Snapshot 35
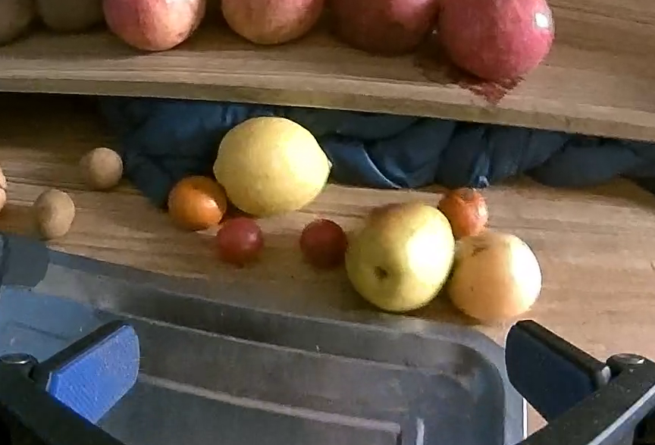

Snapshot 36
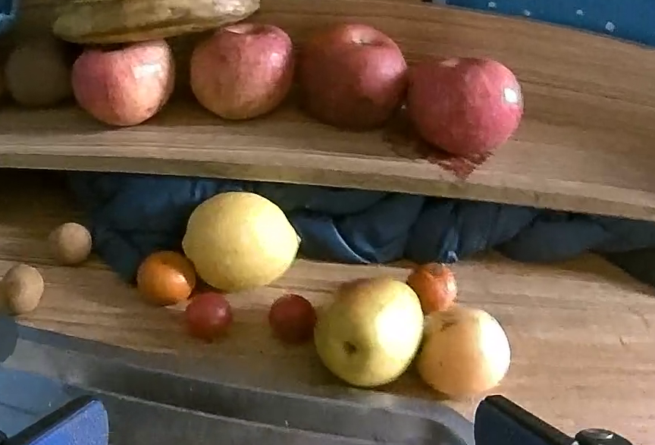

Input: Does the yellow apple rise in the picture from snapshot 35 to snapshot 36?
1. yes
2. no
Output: 2
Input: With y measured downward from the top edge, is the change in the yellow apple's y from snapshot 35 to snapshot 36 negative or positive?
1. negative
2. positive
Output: 2
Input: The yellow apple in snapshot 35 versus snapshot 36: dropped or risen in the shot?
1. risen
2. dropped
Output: 1
